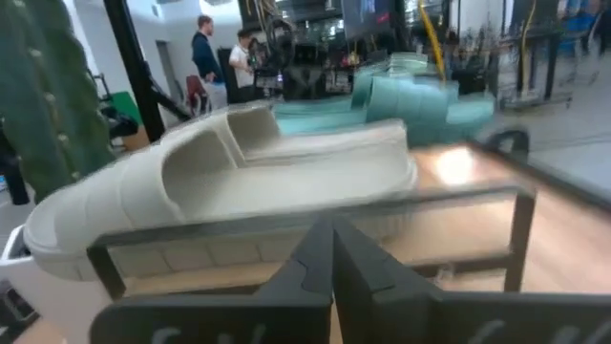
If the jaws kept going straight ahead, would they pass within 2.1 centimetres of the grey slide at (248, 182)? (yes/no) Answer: No
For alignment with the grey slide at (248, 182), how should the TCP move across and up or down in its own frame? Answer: 4.7 centimetres to the left, 2.3 centimetres down
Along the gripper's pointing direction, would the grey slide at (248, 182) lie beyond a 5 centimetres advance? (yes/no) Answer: Yes
